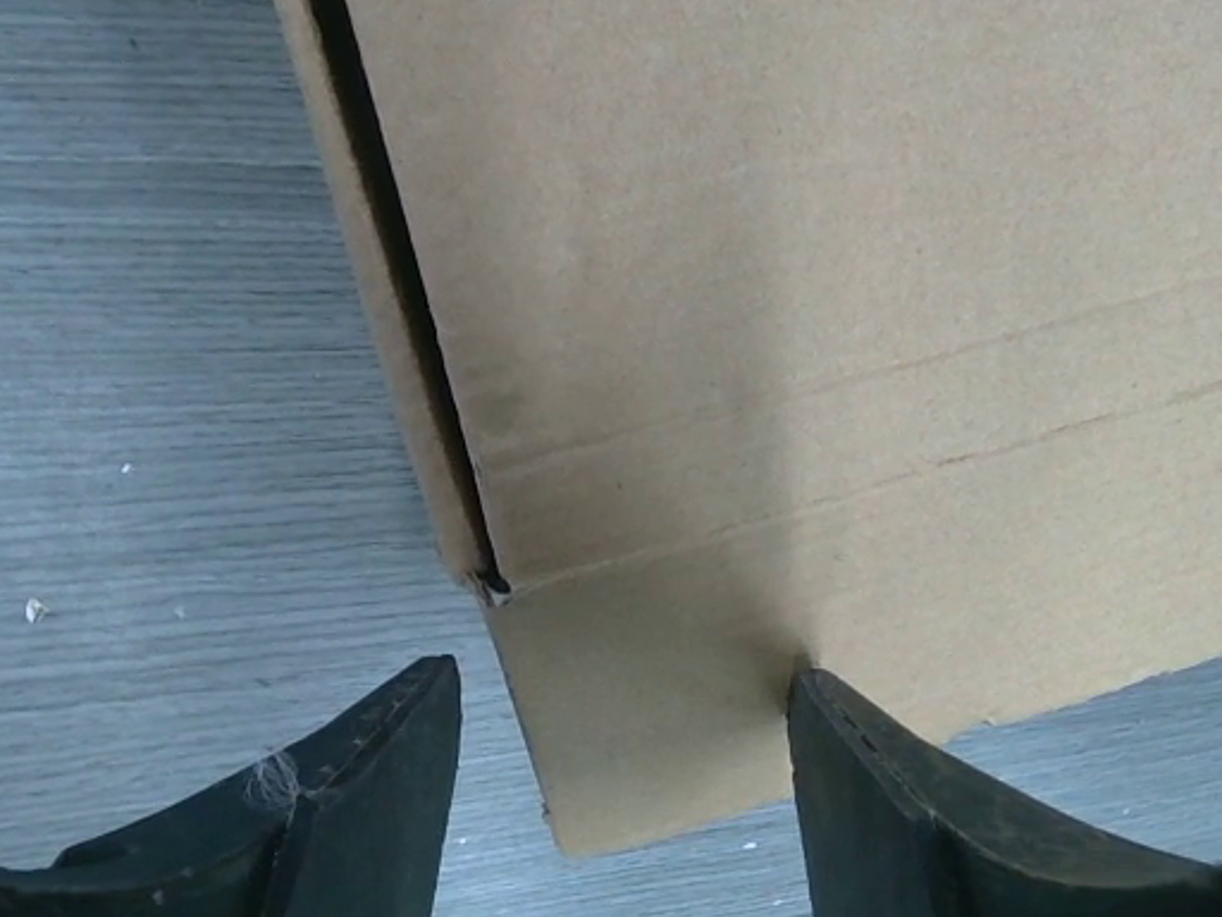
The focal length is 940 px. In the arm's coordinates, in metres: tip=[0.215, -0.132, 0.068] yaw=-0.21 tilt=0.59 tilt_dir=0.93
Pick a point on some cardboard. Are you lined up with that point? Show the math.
Cardboard: at (922, 345)
Spot straight below the gripper: (615, 672)
Error right in the picture ≈ 0.041 m
Error up in the picture ≈ 0.053 m
Picture right, in the arm's axes = (cos(yaw), sin(yaw)) = (cos(-0.21), sin(-0.21)) = (0.978, -0.208)
Picture up, in the arm's axes = (-sin(yaw), cos(yaw)) = (0.208, 0.978)
Move = error right × picture right + error up × picture up = 0.041 × (0.978, -0.208) + 0.053 × (0.208, 0.978) = (0.051, 0.043) m
Goal = tip + move = (0.215, -0.132) + (0.051, 0.043) = (0.266, -0.089) m
Length of the move = √(0.051² + 0.043²) = 0.067 m
Lined up (within 0.02 m)? 0.067 ≥ 0.02, so no
